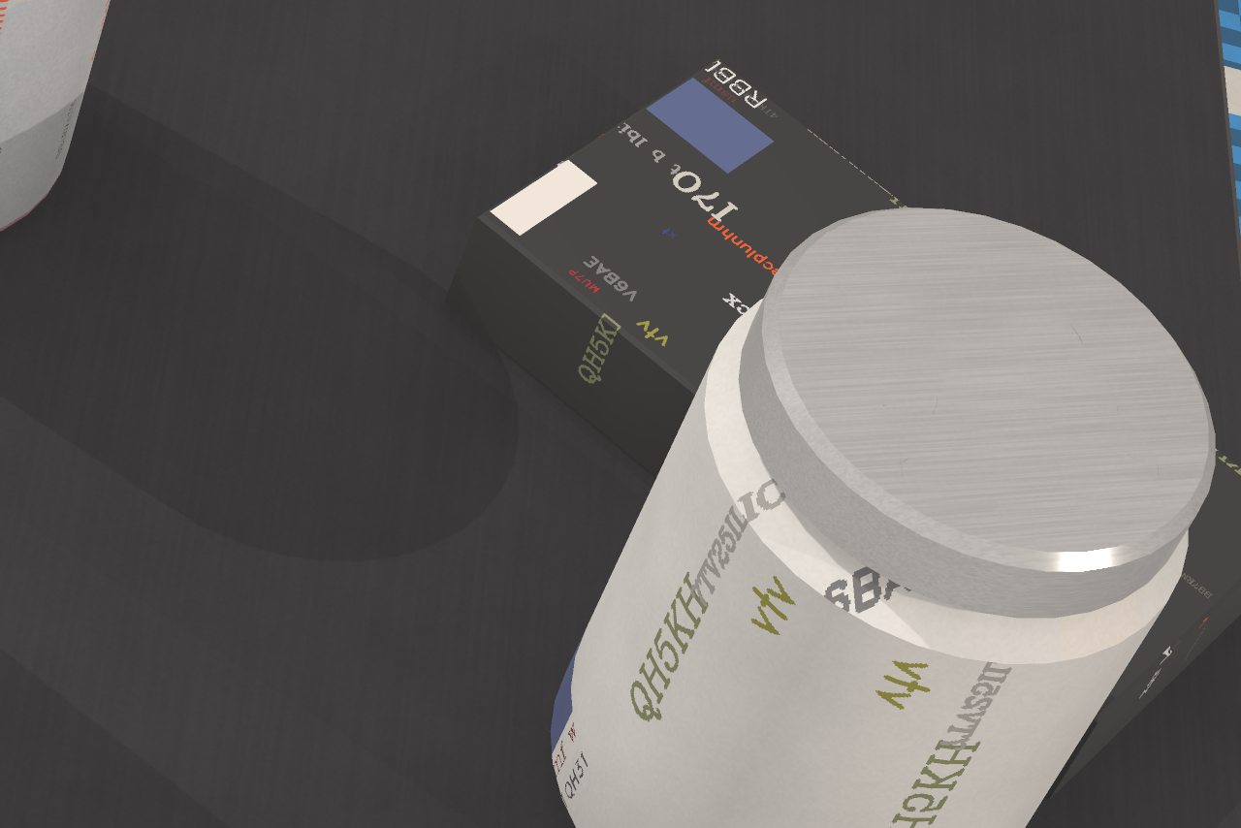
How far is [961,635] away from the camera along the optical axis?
1.904 feet

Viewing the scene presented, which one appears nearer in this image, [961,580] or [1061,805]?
[961,580]

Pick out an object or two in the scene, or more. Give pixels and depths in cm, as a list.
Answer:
- jar (891, 542): 57.2 cm

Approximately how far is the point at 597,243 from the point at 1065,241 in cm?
12.2

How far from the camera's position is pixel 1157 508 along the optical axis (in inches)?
23.02

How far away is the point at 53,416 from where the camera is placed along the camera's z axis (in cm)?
67.9

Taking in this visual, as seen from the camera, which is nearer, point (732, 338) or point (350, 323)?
point (732, 338)

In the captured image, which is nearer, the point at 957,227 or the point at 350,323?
the point at 957,227

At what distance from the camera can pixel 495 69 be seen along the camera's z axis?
0.774 metres

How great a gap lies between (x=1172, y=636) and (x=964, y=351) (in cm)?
11.6

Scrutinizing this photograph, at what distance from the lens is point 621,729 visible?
62.8 centimetres

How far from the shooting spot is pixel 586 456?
0.711 m

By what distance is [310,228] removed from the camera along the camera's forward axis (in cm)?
72.9

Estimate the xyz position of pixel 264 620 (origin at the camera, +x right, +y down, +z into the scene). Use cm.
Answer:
(-6.0, 3.5, 66.3)

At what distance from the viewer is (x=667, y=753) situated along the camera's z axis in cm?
61.9

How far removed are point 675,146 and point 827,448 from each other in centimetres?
17.5

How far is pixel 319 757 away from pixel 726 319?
11.9 cm

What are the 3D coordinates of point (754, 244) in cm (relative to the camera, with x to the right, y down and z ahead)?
(2.5, -3.1, 72.6)
